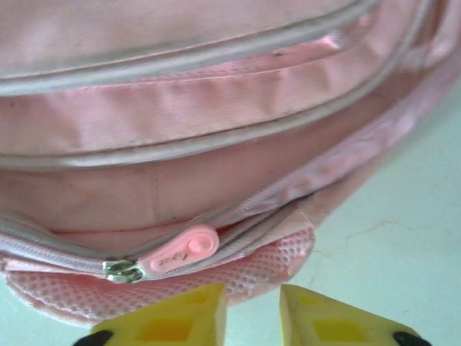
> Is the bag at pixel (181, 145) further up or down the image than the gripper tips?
The bag at pixel (181, 145) is further up in the image.
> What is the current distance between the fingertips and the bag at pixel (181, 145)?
2.6 inches away.
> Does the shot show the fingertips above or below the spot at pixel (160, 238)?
In the shot, the fingertips are below the spot at pixel (160, 238).
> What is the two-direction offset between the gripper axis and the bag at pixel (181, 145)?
Move the gripper 1.2 inches left and 1.3 inches up.
